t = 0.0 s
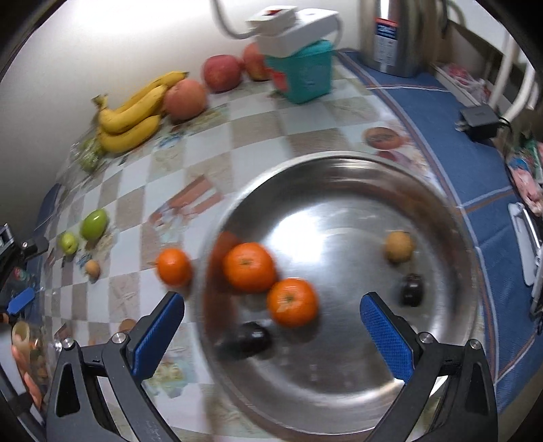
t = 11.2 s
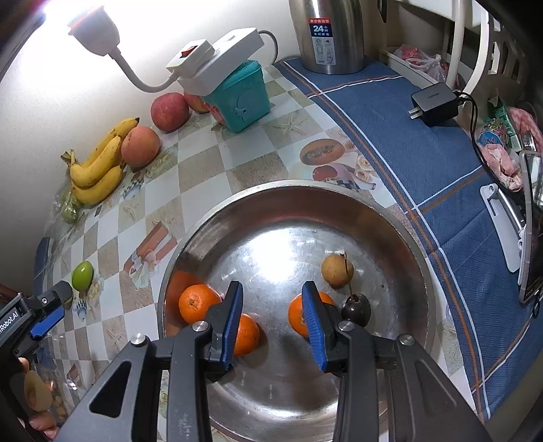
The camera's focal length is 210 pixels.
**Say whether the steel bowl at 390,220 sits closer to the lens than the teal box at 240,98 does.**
Yes.

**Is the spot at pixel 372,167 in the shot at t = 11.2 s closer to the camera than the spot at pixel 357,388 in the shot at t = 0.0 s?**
No.

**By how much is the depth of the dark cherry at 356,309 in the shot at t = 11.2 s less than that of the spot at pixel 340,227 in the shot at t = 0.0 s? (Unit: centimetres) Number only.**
3.9

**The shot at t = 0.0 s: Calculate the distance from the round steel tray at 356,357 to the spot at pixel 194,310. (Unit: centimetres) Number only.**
13.4

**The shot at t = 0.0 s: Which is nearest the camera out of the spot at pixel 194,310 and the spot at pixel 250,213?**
spot at pixel 194,310

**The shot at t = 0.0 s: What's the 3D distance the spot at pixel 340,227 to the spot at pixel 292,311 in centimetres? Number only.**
8.6

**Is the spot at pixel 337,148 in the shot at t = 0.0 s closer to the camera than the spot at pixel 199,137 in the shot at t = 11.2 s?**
Yes.

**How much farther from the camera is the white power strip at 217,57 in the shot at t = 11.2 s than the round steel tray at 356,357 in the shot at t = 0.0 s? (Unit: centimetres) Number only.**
2.4

